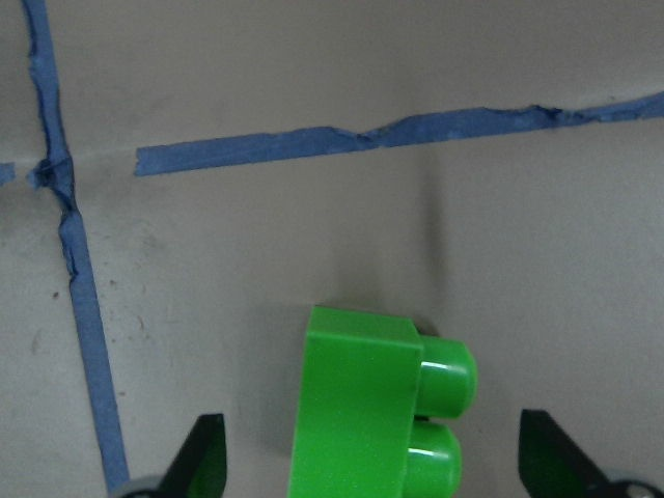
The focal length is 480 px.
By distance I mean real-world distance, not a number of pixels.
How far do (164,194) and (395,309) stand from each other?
0.10m

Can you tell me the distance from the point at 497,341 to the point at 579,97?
9.3 centimetres

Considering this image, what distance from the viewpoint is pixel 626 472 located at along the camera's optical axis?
0.19 meters

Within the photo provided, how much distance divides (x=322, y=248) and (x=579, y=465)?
0.10 m

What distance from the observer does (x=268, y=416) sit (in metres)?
0.19

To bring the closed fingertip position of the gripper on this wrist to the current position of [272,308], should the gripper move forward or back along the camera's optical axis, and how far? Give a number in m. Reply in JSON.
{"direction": "forward", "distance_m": 0.024}

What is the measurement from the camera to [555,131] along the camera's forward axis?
17.2 centimetres

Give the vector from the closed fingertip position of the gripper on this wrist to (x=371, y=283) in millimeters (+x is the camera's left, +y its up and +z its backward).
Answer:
(-2, 45, -22)

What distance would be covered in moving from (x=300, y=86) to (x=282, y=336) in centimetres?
9.3

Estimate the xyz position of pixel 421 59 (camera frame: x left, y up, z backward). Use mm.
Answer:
(-31, 67, -170)

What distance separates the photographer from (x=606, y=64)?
0.17 metres

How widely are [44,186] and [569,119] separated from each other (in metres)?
0.19

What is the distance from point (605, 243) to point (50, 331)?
21.4 cm

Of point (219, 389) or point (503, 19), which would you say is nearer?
point (503, 19)

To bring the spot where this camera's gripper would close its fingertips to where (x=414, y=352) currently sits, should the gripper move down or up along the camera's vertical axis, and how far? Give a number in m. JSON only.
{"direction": "up", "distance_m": 0.025}

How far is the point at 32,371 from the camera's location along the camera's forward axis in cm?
19.0

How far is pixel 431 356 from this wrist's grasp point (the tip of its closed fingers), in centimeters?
3.0

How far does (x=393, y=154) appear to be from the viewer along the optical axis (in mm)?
175

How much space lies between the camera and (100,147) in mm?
177

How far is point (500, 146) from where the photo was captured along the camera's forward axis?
17.3 cm

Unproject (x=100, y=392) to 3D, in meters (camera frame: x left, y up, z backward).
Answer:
(0.093, -0.057, -0.191)

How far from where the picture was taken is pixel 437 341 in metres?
0.17

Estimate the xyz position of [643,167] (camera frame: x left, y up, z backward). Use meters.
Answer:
(-0.112, 0.029, -0.173)
